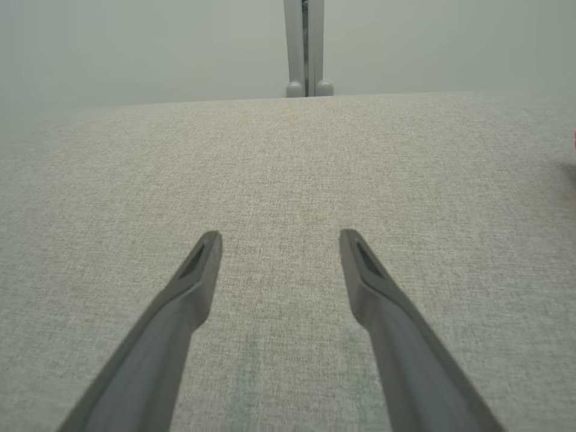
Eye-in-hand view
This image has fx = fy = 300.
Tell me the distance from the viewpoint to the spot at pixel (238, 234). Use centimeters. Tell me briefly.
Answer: Looks like 19.3 cm.
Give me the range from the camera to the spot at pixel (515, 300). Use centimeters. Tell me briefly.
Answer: Roughly 15.6 cm.
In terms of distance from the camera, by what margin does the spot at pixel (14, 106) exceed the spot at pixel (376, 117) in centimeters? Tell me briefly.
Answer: 49.9 cm.
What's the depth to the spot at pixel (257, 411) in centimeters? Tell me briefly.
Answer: Maybe 12.9 cm.
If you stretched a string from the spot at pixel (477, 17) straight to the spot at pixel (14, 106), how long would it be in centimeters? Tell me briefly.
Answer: It's about 119.5 cm.
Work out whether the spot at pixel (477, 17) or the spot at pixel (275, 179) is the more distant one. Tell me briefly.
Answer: The spot at pixel (477, 17) is further.
